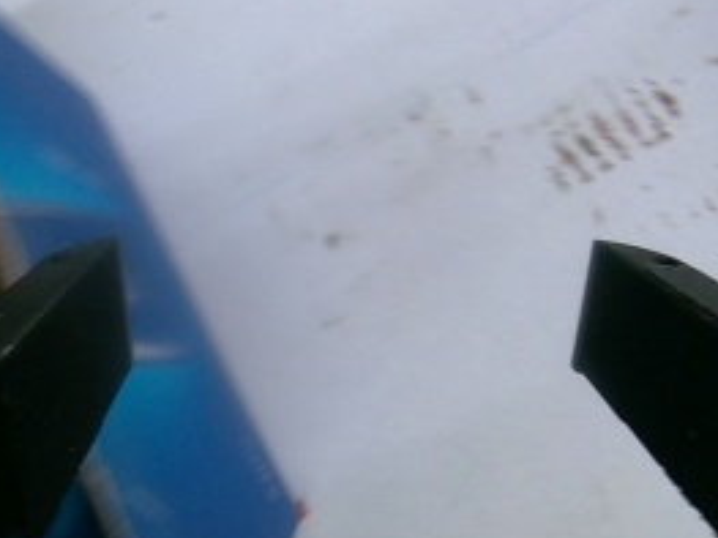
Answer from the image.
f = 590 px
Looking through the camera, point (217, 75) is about thirty-one centimetres away.
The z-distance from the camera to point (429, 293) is thirty-one centimetres.
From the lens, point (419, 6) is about thirty-one centimetres away.
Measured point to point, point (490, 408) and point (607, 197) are twelve centimetres apart.
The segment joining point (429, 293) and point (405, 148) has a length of eight centimetres.
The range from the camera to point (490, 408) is thirty centimetres.
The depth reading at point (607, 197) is thirty-one centimetres.
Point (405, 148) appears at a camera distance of thirty-one centimetres.
